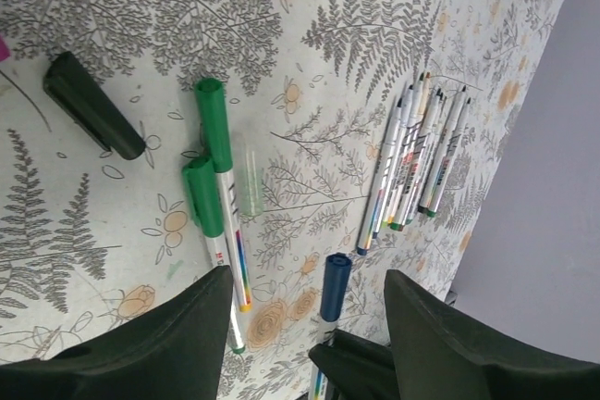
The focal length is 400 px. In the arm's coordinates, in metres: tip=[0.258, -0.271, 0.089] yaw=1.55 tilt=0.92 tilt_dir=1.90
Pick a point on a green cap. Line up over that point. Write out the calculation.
Green cap: pixel (209, 88)
Going straight down, the gripper lands at: (181, 203)
Gap right in the picture ≈ 0.020 m
Gap up in the picture ≈ 0.051 m
Picture right, in the arm's axes = (cos(yaw), sin(yaw)) = (cos(1.55), sin(1.55)) = (0.021, 1.000)
Picture up, in the arm's axes = (-sin(yaw), cos(yaw)) = (-1.000, 0.021)
Move = gap right × picture right + gap up × picture up = 0.020 × (0.021, 1.000) + 0.051 × (-1.000, 0.021) = (-0.051, 0.021) m
Target = tip + move = (0.258, -0.271) + (-0.051, 0.021) = (0.207, -0.250) m
Distance to move = √((-0.051)² + 0.021²) = 0.055 m
Already lined up (within 0.02 m)? 0.055 ≥ 0.02, so no
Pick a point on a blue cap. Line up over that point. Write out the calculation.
Blue cap: pixel (337, 262)
Going straight down, the gripper lands at: (181, 203)
Gap right in the picture ≈ 0.028 m
Gap up in the picture ≈ -0.016 m
Picture right, in the arm's axes = (cos(yaw), sin(yaw)) = (cos(1.55), sin(1.55)) = (0.021, 1.000)
Picture up, in the arm's axes = (-sin(yaw), cos(yaw)) = (-1.000, 0.021)
Move = gap right × picture right + gap up × picture up = 0.028 × (0.021, 1.000) + (-0.016) × (-1.000, 0.021) = (0.017, 0.028) m
Target = tip + move = (0.258, -0.271) + (0.017, 0.028) = (0.275, -0.243) m
Distance to move = √(0.017² + 0.028²) = 0.033 m
Already lined up (within 0.02 m)? 0.033 ≥ 0.02, so no
